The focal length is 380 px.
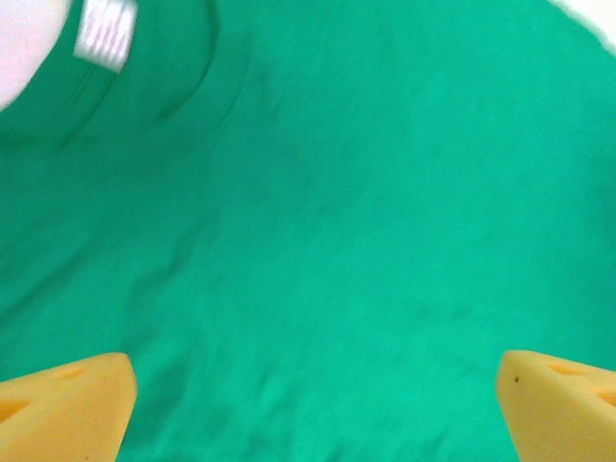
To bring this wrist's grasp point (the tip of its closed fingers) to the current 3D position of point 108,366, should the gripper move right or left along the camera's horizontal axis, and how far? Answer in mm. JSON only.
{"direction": "left", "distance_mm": 46}

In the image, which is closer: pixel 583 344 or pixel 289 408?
pixel 289 408

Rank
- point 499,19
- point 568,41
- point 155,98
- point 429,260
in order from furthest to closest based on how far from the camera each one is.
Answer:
point 568,41 > point 499,19 > point 429,260 > point 155,98

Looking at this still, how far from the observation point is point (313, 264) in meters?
0.228

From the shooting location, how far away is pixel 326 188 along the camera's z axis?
9.36 inches

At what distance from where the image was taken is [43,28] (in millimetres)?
176

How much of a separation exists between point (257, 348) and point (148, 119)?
0.133 m

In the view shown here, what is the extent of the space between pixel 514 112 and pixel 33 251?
0.371m

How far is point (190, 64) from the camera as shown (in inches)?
8.09

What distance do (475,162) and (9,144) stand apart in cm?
30.4

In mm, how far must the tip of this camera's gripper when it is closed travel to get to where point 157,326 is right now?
118

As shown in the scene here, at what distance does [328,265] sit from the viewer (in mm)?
233

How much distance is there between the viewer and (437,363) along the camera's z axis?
26.5 centimetres

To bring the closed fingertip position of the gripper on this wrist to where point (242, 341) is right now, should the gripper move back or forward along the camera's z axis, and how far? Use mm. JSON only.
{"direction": "forward", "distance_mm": 109}

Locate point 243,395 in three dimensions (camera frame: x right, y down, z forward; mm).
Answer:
(-34, 87, 199)

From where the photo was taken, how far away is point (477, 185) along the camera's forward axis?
305mm

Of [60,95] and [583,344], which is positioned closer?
[60,95]

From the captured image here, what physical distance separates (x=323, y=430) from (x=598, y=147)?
1.342 ft

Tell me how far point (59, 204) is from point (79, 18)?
0.093 meters

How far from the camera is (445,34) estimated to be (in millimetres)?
305

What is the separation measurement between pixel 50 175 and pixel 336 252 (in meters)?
0.155

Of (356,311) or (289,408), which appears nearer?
(289,408)

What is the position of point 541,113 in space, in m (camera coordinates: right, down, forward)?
(0.223, -0.112, 0.359)

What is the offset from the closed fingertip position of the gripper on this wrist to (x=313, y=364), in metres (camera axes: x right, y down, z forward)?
(0.001, 0.043, 0.126)

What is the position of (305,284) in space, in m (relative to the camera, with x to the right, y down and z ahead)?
(-0.002, 0.032, 0.224)

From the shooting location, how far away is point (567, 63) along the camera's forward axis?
39.1 cm

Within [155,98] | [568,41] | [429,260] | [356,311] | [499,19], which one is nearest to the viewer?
[155,98]
